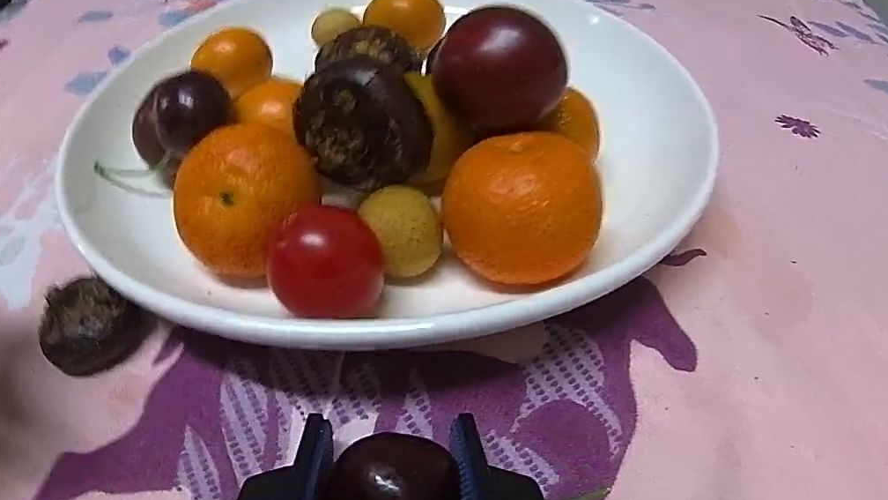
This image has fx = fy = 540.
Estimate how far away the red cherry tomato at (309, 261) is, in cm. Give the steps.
Real size ≈ 2.8 cm
Edge pixels: (268, 261), (382, 261)
Size in the image = 382 - 268 = 114 px
Depth = focal length * real size / size in the image = 540 * 2.8 / 114 = 13.3 cm
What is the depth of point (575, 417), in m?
0.14
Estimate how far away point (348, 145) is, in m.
0.14
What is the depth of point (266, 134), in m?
0.14
